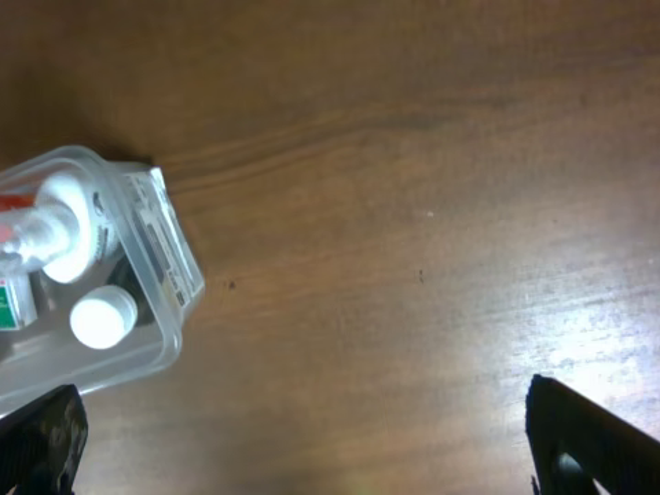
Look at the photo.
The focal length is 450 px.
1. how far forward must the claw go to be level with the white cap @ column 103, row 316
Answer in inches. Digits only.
4.9
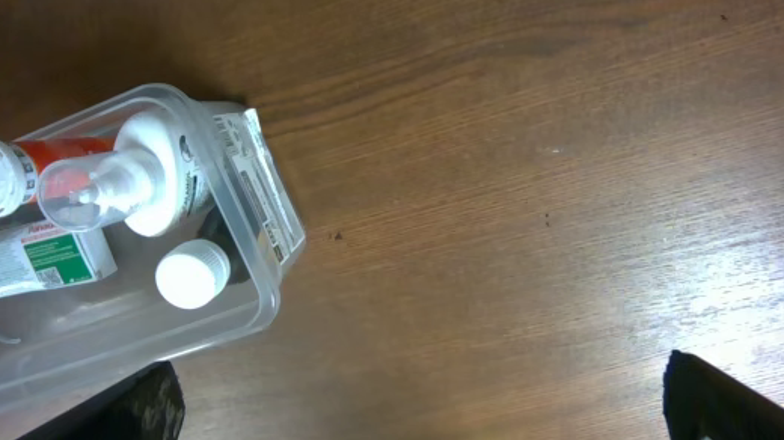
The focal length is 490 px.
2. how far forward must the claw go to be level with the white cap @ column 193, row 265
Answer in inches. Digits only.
4.9
